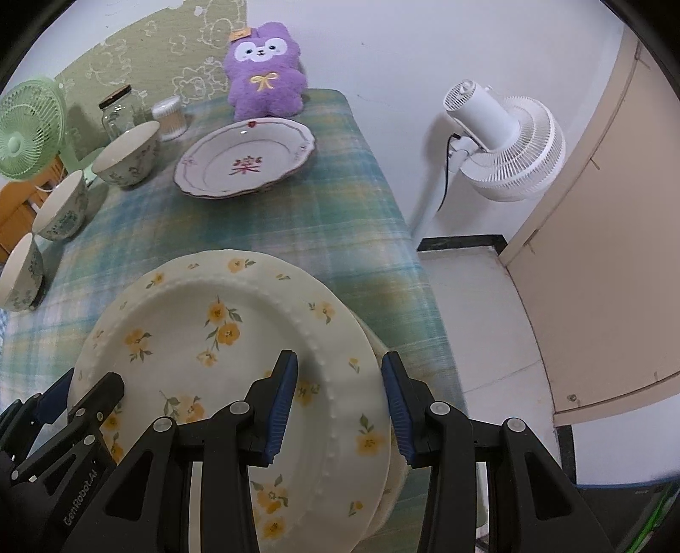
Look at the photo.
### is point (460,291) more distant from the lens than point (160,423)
yes

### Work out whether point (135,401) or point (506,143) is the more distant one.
point (506,143)

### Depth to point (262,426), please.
7.0 cm

